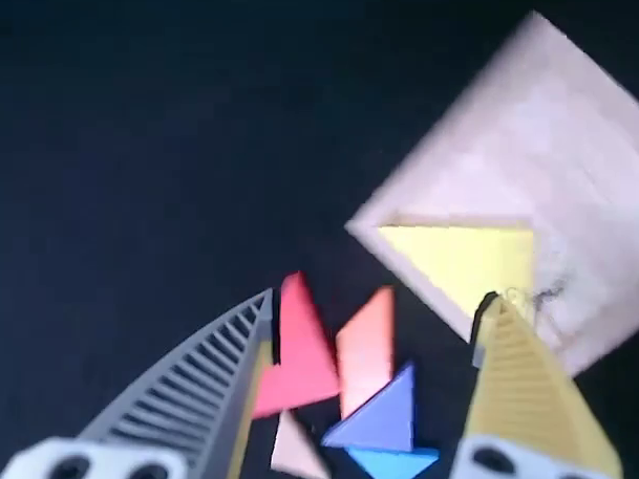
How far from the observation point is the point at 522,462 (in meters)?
0.072

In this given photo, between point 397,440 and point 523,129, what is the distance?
6.47 inches

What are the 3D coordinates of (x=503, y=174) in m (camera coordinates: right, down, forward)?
(0.083, -0.029, 0.219)

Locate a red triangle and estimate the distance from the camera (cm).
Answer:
(295, 347), 25.5 cm

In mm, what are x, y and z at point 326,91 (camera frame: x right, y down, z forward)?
(4, -71, 228)

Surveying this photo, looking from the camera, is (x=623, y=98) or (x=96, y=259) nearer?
(x=623, y=98)

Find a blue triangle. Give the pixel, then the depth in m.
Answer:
(383,415), 0.249 m

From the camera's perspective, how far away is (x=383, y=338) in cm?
24.5

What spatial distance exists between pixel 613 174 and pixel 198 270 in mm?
205

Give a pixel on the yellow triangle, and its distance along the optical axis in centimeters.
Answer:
(462,260), 23.0 centimeters

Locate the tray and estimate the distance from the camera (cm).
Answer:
(535, 164), 21.6 cm

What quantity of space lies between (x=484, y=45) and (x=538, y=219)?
0.266ft

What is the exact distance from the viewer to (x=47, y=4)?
0.244m

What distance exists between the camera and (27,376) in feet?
0.975

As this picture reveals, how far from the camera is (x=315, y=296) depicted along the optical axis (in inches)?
9.88

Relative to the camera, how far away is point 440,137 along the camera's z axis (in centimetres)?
21.7

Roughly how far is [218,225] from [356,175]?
0.079 m

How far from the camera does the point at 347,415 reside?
0.840 ft

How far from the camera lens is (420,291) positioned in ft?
0.778
